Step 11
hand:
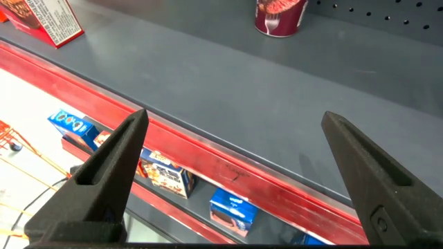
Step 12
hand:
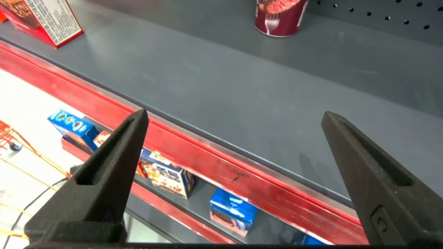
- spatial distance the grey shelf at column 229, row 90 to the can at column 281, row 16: 14.2 cm
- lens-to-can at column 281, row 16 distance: 32.4 cm
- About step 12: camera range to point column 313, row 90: 29.4 cm
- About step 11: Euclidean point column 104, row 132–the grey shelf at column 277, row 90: 53.4 cm
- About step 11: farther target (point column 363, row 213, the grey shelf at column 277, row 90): the grey shelf at column 277, row 90
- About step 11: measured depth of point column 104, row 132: 63.5 cm
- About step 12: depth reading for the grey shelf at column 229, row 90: 28.8 cm
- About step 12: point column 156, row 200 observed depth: 59.5 cm
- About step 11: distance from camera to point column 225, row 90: 28.7 cm
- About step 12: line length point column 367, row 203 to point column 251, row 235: 49.1 cm
